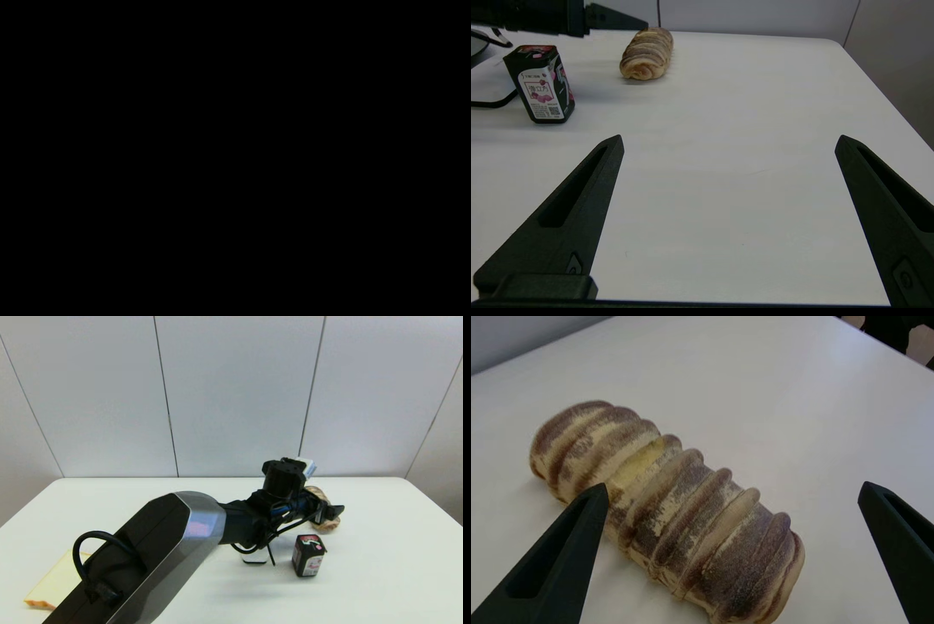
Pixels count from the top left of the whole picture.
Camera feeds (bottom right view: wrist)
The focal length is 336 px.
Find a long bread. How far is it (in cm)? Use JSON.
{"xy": [667, 517], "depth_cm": 15.2}
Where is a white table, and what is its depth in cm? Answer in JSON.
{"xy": [842, 409], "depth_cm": 29.7}
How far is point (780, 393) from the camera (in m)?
0.29
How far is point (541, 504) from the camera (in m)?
0.19
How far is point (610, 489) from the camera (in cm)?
15.5
